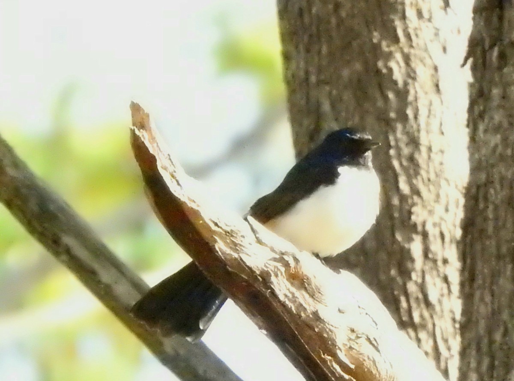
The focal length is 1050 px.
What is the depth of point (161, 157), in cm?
45.1
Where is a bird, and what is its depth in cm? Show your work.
Location: (289, 214)
Opposite edges: (151, 327), (378, 144)
Apparent size = √((378 - 151)² + (327 - 144)²) = 292 px
Actual size ≈ 17.5 cm
Distance = focal length × actual size / apparent size = 1050 × 17.5 / 292 = 62.9 cm
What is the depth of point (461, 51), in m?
0.649
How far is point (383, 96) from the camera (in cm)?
64.8
